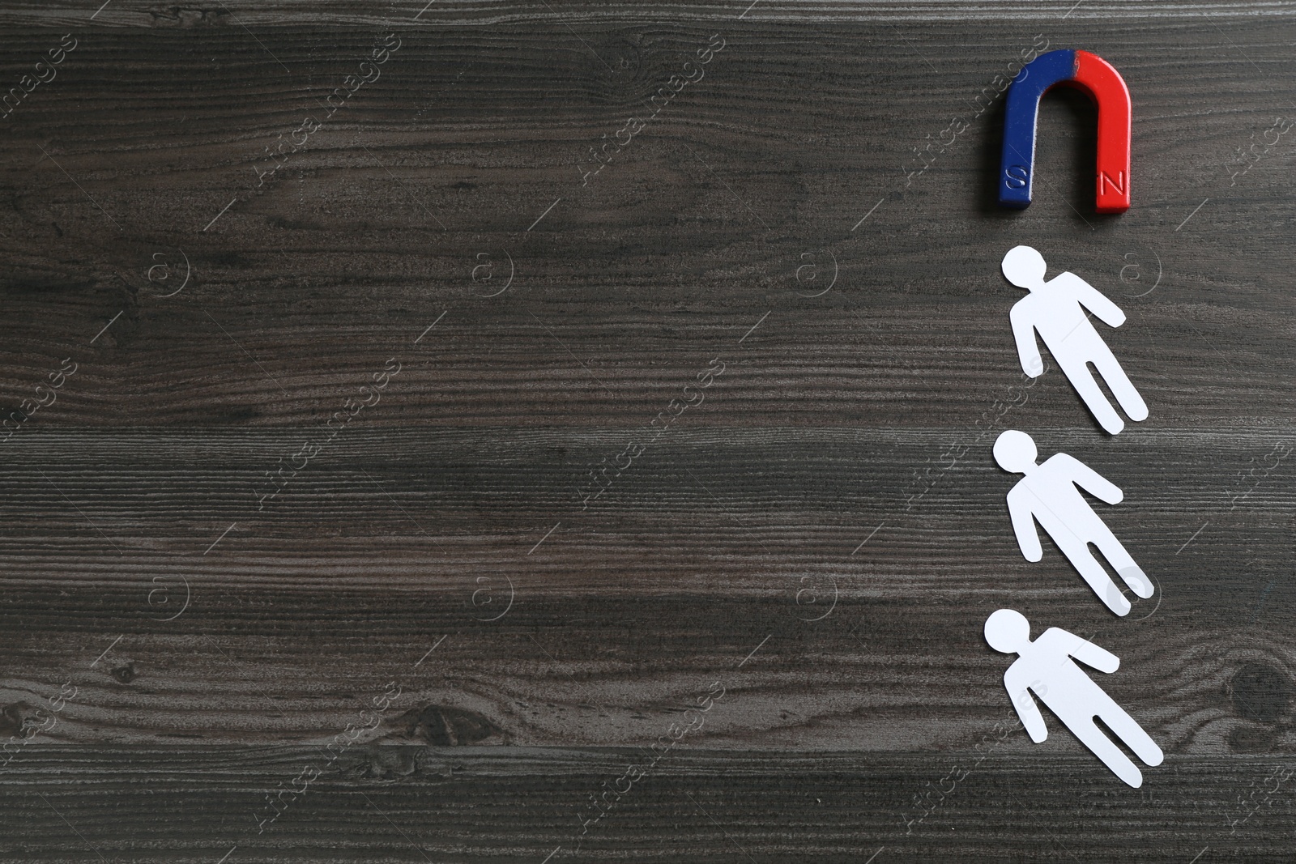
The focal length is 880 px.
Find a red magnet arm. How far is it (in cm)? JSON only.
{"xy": [1108, 129], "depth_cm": 41.2}
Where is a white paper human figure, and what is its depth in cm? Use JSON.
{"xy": [1069, 334], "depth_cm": 41.4}
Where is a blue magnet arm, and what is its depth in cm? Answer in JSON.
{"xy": [1027, 122], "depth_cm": 41.3}
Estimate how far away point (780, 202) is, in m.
0.423
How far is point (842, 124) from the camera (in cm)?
42.4
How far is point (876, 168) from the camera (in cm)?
42.3
